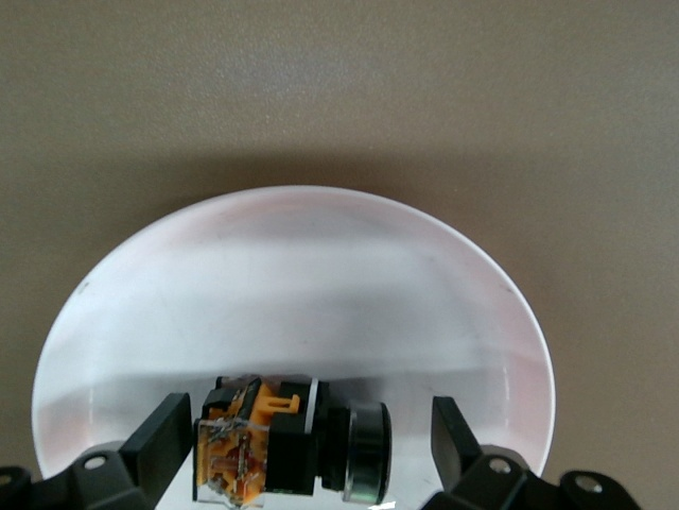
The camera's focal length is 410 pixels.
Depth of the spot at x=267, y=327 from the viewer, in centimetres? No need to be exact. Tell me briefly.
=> 15 centimeters, roughly.
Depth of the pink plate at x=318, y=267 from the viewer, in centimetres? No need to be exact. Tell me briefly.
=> 15 centimeters, roughly.
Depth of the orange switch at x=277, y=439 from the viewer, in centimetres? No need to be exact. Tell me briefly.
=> 13 centimeters, roughly.
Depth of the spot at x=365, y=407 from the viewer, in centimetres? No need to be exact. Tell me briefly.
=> 15 centimeters, roughly.
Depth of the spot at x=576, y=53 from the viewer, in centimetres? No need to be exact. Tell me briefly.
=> 13 centimeters, roughly.
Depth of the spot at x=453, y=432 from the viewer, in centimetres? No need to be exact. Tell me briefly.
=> 12 centimeters, roughly.
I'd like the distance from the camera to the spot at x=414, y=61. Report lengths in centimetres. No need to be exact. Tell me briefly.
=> Depth: 13 centimeters.
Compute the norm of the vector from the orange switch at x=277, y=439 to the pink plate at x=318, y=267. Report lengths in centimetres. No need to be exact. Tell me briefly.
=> They're about 6 centimeters apart.
